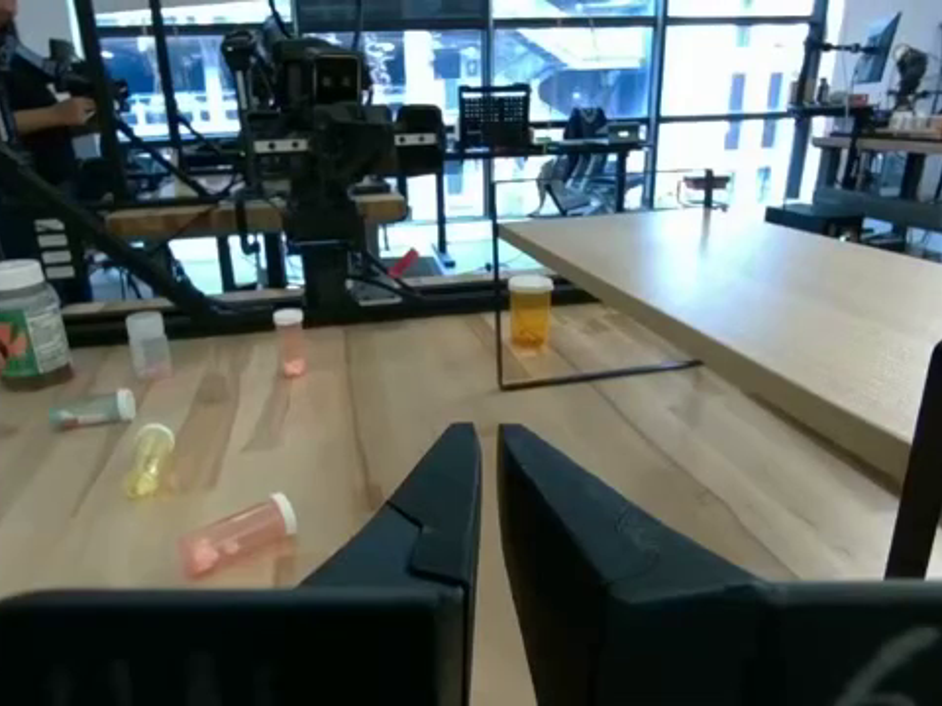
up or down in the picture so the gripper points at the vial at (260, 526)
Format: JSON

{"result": "down"}

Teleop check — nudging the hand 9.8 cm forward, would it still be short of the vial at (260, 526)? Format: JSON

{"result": true}

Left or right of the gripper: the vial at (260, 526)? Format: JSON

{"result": "left"}

